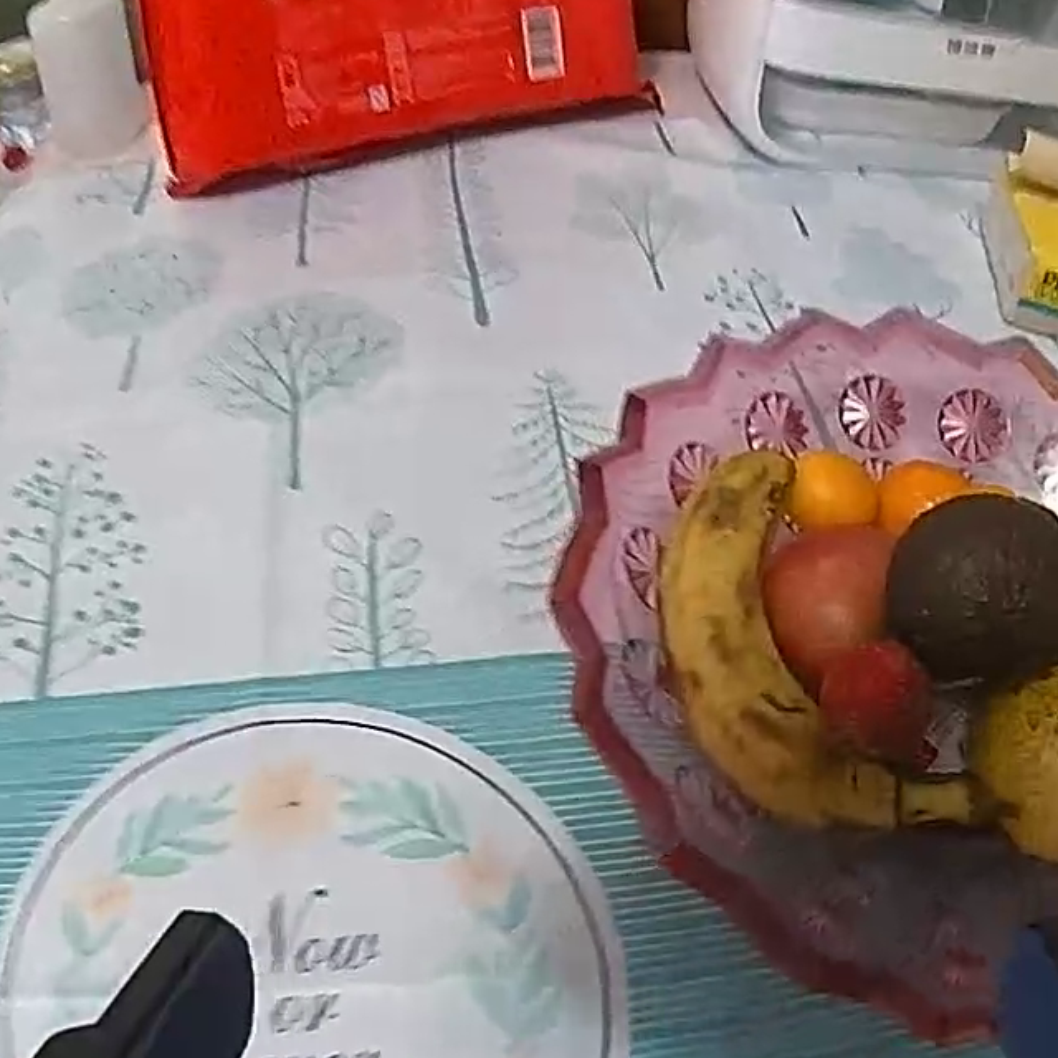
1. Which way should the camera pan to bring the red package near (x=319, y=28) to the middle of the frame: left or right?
Left
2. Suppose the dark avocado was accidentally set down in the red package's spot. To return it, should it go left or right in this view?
Right
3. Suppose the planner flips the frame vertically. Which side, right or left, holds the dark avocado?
Right
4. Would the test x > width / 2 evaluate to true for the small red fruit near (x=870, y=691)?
Yes
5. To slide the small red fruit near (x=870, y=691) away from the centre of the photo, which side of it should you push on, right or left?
Left
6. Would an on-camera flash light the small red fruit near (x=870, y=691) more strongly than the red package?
Yes
